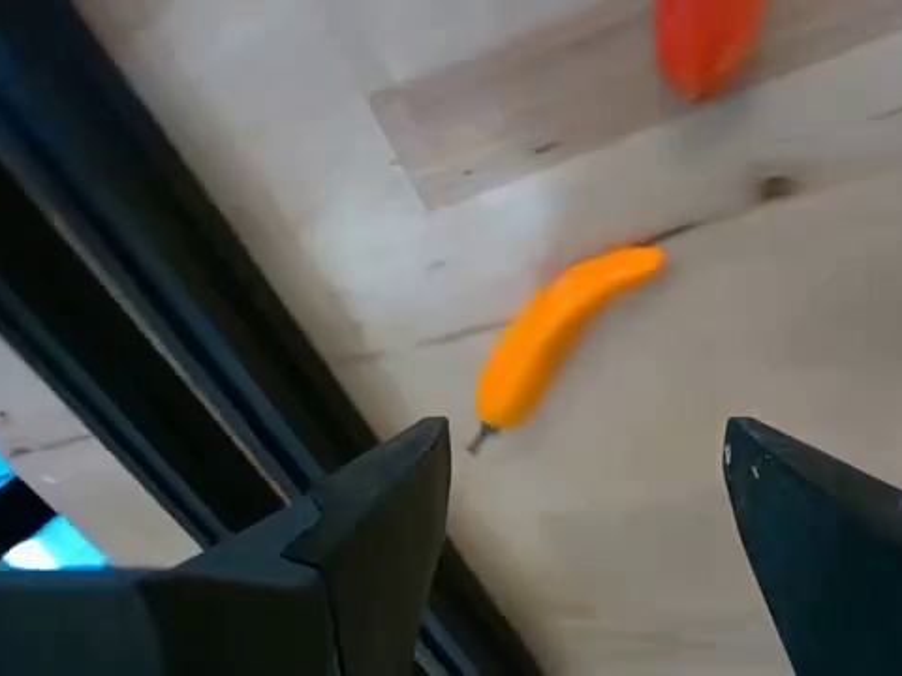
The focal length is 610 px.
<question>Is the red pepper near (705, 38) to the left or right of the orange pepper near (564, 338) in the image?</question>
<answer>right</answer>
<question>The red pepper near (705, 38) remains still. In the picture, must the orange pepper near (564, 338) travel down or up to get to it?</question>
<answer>up</answer>
